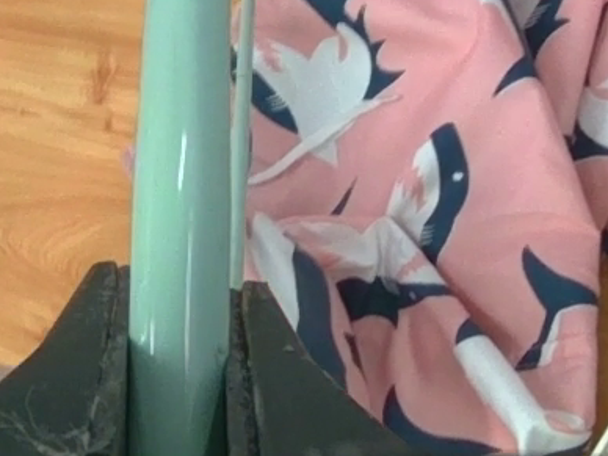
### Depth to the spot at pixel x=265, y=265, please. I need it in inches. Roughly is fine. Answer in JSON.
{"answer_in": 15}

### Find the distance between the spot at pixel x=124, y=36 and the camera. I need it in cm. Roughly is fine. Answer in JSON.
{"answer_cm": 65}

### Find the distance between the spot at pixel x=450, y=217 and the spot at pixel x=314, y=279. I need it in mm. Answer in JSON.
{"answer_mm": 103}

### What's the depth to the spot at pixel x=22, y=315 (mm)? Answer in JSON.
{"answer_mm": 647}

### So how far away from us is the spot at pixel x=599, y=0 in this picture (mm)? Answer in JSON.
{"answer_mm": 501}

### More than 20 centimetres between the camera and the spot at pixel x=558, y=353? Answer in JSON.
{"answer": true}

